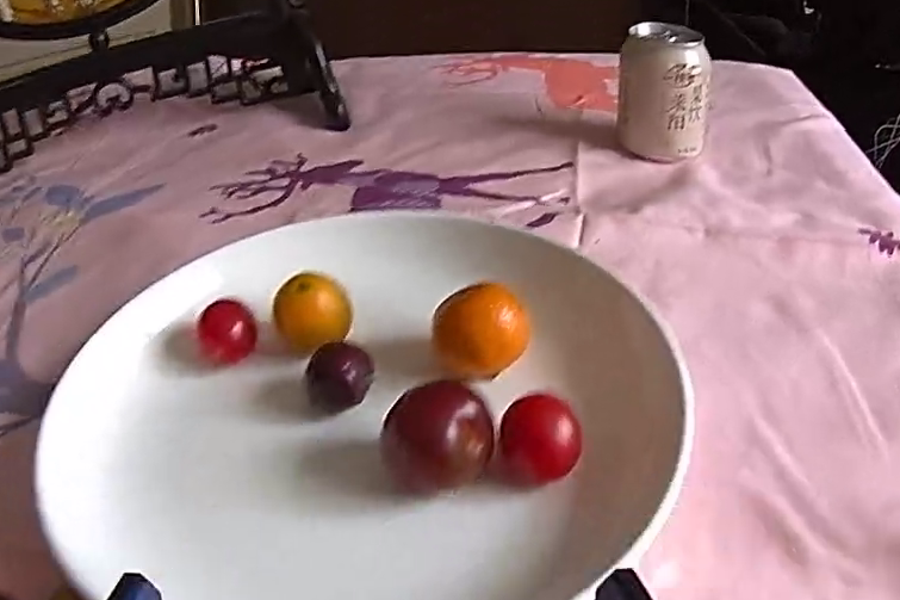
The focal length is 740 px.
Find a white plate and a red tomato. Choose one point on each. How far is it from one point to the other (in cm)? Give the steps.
White plate: at (290, 564), depth ≈ 25.0 cm
Red tomato: at (542, 440), depth ≈ 24.9 cm
Difference across the image ≈ 9.8 cm
Depth difference = 25.0 - 24.9 = 0.1 cm
Distance = √(difference across the image² + depth difference²) = √(9.8² + 0.1²) = 9.8 cm
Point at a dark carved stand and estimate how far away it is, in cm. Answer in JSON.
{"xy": [264, 53], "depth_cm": 57.9}
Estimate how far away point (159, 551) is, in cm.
25.6
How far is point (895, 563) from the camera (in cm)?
21.2
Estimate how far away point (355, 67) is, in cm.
67.6
